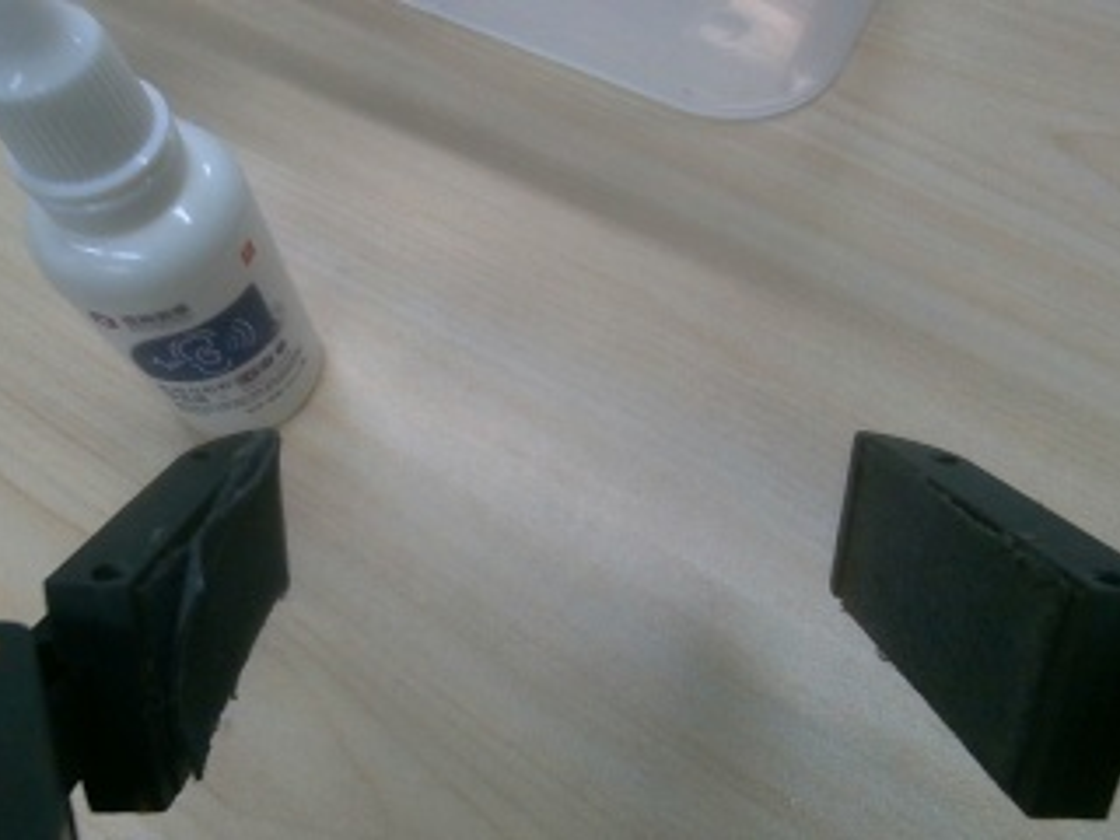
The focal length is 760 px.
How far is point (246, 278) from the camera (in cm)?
11.0
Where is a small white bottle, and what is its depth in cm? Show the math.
Location: (148, 236)
Edge pixels: (49, 280), (200, 129)
Size in pixels = √((200 − 49)² + (280 − 129)²) = 214 px
Real size ≈ 2.8 cm
Distance = focal length × real size / size in pixels = 760 × 2.8 / 214 = 9.9 cm
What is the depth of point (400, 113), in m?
0.17
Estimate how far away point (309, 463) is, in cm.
14.0
